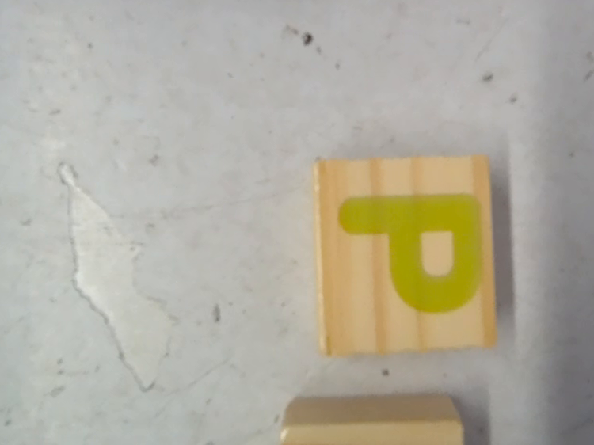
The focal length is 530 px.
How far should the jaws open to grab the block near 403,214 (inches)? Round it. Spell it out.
one inch
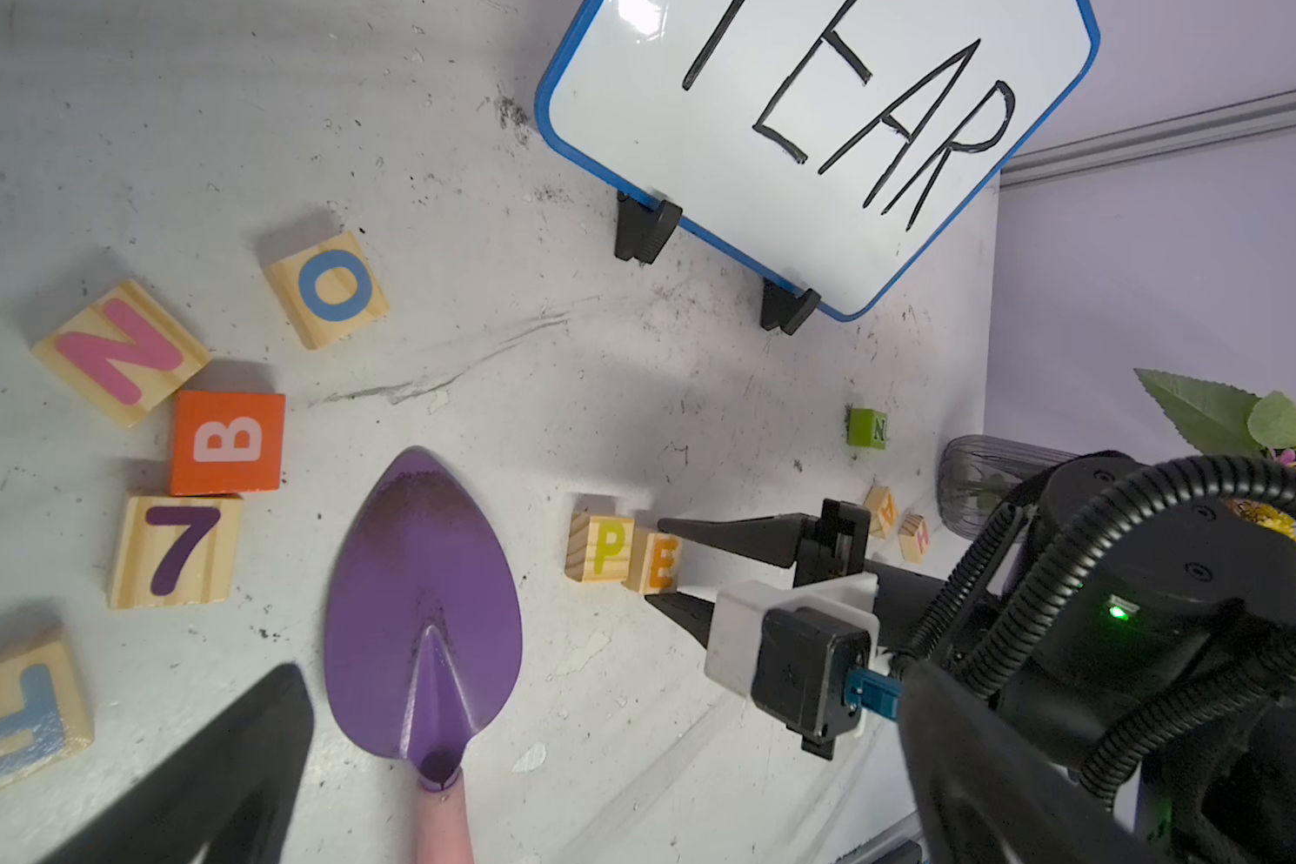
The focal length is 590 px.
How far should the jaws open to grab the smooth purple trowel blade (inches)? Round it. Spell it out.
three inches
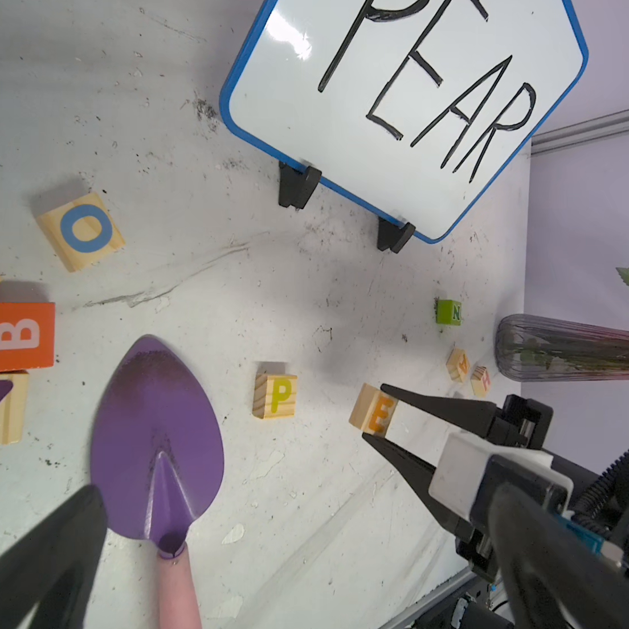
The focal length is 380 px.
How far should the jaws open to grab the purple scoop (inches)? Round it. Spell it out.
three inches
